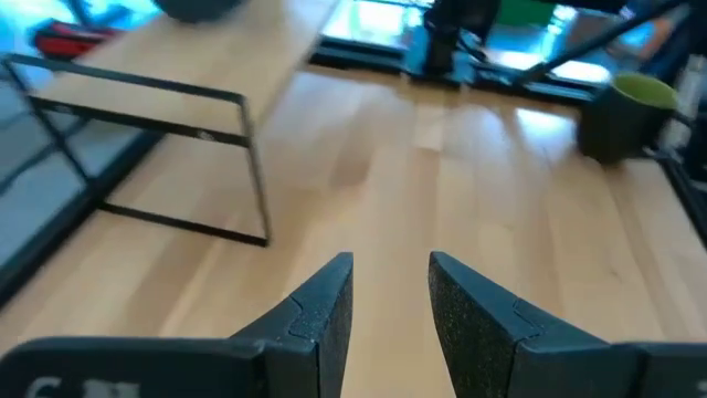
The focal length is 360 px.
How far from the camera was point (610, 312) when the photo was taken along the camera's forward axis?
1.204 ft

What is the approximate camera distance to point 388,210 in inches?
17.34

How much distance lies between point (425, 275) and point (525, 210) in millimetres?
173

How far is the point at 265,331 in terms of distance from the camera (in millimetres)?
60

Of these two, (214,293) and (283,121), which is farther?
(283,121)

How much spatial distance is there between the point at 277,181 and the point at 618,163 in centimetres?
48.5

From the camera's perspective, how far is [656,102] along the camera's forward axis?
47.4 centimetres

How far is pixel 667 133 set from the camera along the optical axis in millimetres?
539

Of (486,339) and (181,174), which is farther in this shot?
(181,174)

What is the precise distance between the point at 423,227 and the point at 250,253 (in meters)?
0.20

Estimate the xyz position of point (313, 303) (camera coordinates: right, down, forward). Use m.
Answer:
(-0.009, 0.020, 0.071)

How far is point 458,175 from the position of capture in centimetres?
49.2

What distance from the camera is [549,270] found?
0.40 metres

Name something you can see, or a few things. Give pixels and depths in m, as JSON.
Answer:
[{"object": "green-inside mug", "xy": [629, 110], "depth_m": 0.461}]

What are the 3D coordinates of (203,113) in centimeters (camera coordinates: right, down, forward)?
(-12.9, -7.5, 30.0)

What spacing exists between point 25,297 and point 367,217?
34.7cm

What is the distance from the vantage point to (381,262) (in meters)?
0.39

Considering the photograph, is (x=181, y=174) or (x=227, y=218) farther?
(x=181, y=174)
